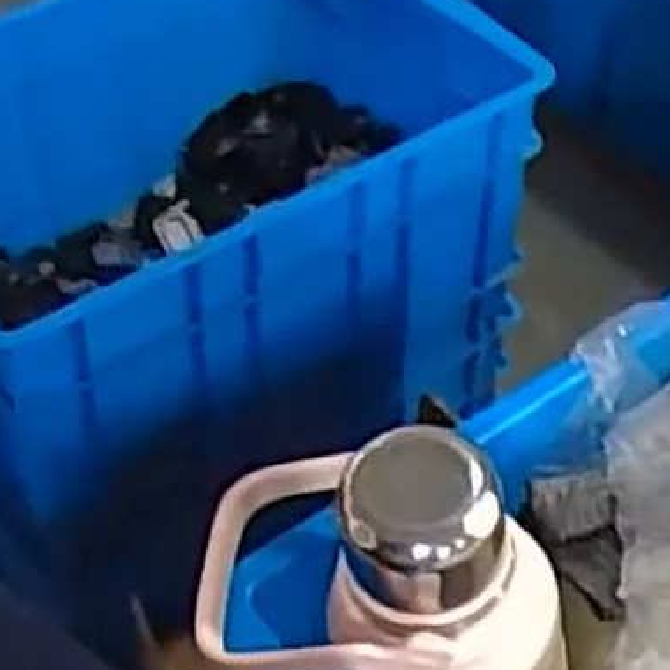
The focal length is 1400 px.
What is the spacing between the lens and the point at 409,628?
56.6cm

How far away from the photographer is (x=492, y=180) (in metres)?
1.219

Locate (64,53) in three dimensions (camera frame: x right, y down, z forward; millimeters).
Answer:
(-260, -271, 1349)

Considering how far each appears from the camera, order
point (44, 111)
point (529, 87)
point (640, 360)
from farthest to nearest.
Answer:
point (44, 111) > point (529, 87) > point (640, 360)

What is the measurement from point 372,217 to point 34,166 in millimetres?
449

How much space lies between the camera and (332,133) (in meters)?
1.454

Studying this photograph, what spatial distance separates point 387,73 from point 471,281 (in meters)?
0.233

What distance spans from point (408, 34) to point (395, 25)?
0.014 metres

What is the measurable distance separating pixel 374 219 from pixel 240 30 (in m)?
0.388

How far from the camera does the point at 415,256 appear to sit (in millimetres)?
1184

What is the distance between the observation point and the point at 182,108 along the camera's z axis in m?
1.438

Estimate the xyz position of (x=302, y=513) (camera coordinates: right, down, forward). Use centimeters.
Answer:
(-1.5, 8.1, 64.3)

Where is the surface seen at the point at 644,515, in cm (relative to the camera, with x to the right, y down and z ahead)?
(14.0, 8.1, 63.3)

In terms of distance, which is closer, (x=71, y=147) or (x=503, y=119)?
(x=503, y=119)

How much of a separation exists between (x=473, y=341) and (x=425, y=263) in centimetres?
17.0

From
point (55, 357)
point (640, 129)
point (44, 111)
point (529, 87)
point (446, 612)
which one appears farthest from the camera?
point (640, 129)

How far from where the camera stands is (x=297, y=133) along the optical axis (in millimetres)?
1452

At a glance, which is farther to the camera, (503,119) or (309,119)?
(309,119)

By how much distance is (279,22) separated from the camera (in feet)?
4.590

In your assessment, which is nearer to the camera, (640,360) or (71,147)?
(640,360)

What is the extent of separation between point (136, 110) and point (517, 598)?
0.930 meters

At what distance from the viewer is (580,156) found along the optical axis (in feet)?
6.331

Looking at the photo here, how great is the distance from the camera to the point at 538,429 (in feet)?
2.364
